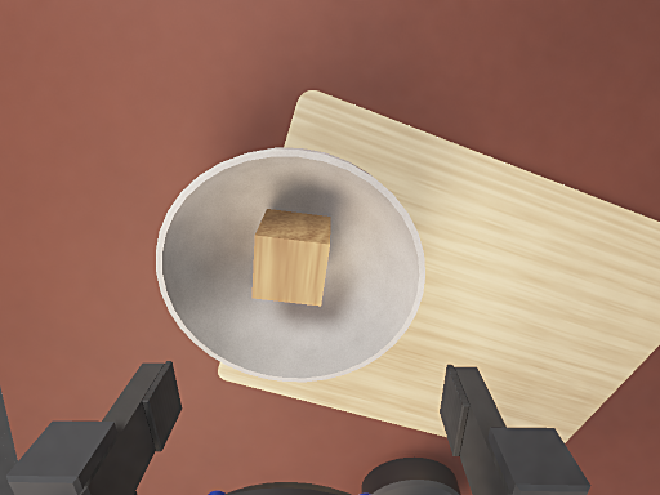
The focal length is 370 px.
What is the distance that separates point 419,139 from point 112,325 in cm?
24.5

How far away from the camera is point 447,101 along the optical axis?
202 mm

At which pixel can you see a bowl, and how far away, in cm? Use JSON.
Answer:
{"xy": [355, 279], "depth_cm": 23.5}

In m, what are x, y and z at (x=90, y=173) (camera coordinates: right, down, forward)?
(-0.141, -0.044, 0.221)

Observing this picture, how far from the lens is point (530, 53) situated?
19.1 centimetres

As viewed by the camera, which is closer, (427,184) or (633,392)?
(427,184)

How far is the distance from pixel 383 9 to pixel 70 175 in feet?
0.65

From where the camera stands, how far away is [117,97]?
7.95 inches

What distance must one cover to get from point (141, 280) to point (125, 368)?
0.277 ft

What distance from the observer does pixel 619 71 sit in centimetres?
19.5

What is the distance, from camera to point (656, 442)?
12.69 inches

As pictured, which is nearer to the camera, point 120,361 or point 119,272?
point 119,272

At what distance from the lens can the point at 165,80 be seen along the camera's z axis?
0.650 ft

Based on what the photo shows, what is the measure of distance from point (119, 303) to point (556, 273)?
297 millimetres

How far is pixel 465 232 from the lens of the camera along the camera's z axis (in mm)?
233

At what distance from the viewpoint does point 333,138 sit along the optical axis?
0.21 m

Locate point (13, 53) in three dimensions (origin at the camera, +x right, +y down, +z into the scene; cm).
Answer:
(-16.3, -10.0, 19.3)

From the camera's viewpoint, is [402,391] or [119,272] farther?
[402,391]

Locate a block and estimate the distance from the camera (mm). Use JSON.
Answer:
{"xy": [290, 257], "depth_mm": 193}
